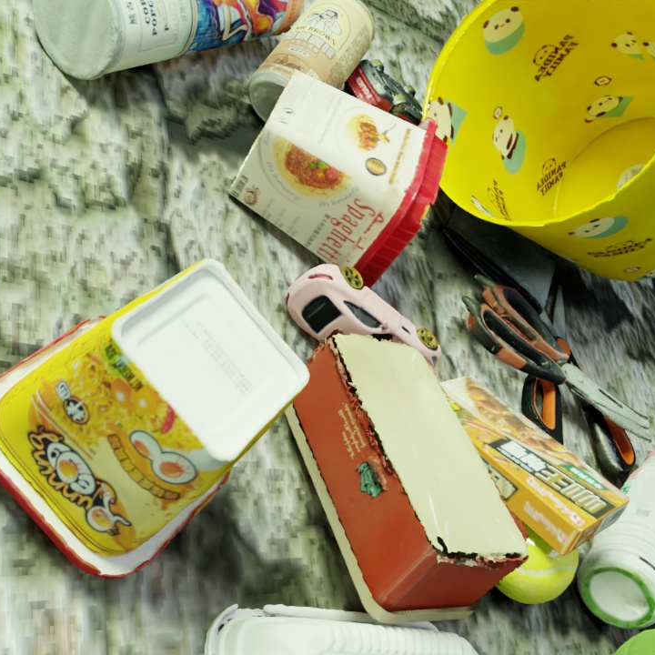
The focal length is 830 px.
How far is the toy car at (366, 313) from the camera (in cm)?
57.8
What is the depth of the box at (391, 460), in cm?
49.7
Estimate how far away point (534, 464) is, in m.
0.579
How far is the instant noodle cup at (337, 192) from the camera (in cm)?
60.2
